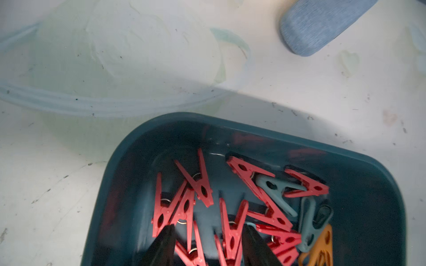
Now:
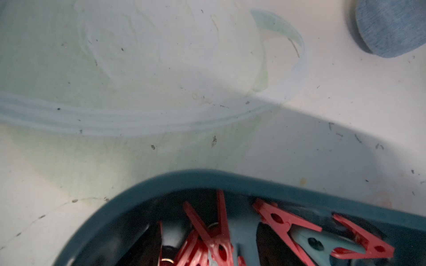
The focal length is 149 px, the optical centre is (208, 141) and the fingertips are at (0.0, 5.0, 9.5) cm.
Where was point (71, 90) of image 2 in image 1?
[85, 86]
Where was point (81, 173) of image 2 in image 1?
[94, 144]
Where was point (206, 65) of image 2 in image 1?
[181, 66]
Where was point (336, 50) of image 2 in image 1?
[273, 53]
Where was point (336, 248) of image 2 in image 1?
[286, 188]
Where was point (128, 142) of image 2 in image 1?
[128, 121]
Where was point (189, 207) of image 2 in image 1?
[179, 163]
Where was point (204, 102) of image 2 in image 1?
[181, 91]
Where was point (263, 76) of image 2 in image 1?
[222, 72]
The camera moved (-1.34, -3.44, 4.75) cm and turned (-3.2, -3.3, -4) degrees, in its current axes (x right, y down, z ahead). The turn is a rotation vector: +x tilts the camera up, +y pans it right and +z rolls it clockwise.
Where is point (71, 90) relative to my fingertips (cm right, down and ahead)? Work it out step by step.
Match in image 1: (85, 86)
Lens distortion: small
Without the rotation = (85, 86) rotated by (3.2, 3.3, 4) degrees = (100, 71)
Shift in x = 100 − 71 = 29 px
Pixels from centre = 100 − 208 = -108 px
Depth = (focal length × move right − pixels from centre × move ahead) ÷ shift = (149 × (-1.34) − (-108) × 4.75) ÷ 29 = (-199.66 − (-513)) ÷ 29 = 313.34 ÷ 29 = 10.8 cm
Right of the camera ≈ -9.9 cm
Down from the camera ≈ -3.5 cm
From the fingertips = (right, down, depth) − fingertips = (-9.9, -3.5, 10.8) − (0.0, 5.0, 9.5) = (-9.9, -8.5, 1.3) cm
Between the fingers? no
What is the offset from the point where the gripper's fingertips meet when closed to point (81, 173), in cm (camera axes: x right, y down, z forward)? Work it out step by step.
Match in image 1: (94, 144)
Lens distortion: small
Without the rotation = (94, 144) rotated by (3.2, 3.3, 4) degrees = (107, 128)
Shift in y = 128 − 173 = -45 px
Pixels from centre = 128 − 141 = -13 px
Depth = (focal length × move down − pixels from centre × move ahead) ÷ shift = (149 × (-3.44) − (-13) × 4.75) ÷ (-45) = (-512.56 − (-61.75)) ÷ (-45) = -450.81 ÷ (-45) = 10.0 cm
Right of the camera = (x − centre x) × depth ÷ focal length = (81 − 208) × 10.0 ÷ 149 = -8.5 cm
Down from the camera = (y − centre y) × depth ÷ focal length = (173 − 141) × 10.0 ÷ 149 = 2.1 cm
From the fingertips = (right, down, depth) − fingertips = (-8.5, 2.1, 10.0) − (0.0, 5.0, 9.5) = (-8.5, -2.9, 0.5) cm
Between the fingers? no
